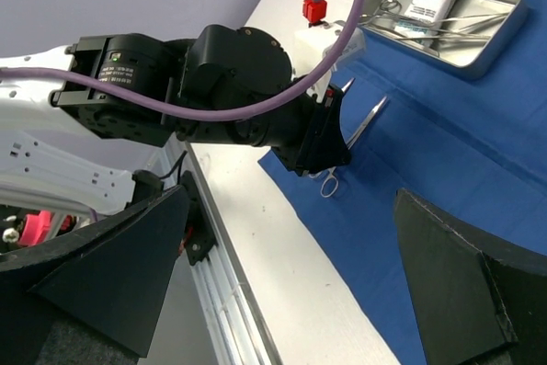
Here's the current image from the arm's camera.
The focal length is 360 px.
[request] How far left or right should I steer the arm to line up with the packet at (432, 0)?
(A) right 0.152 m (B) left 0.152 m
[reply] A
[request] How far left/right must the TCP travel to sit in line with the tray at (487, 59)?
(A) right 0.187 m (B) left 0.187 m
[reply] A
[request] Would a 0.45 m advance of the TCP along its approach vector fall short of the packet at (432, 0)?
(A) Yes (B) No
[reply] B
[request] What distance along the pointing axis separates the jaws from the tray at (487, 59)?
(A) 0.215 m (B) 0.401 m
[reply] A
